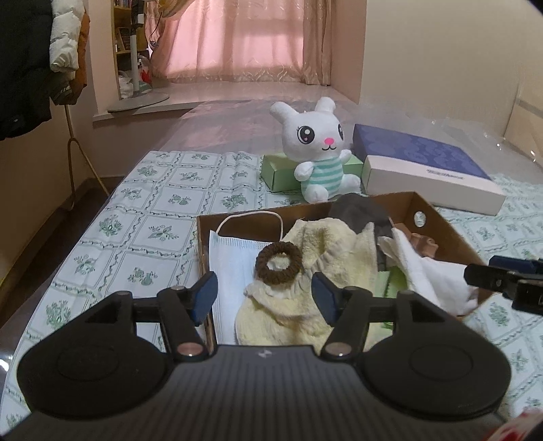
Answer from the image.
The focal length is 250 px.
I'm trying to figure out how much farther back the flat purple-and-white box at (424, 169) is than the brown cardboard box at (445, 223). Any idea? Roughly 13.3 centimetres farther from the camera.
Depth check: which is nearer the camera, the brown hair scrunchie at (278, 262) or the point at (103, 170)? The closer one is the brown hair scrunchie at (278, 262).
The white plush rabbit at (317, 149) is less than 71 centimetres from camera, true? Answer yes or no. yes
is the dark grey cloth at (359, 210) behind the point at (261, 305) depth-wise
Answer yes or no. yes
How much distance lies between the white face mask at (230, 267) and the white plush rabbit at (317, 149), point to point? The distance is about 23.7 centimetres.
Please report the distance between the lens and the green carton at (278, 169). Roughly 43.9 centimetres from the viewpoint.
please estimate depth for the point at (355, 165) Estimated at 46.8 centimetres.
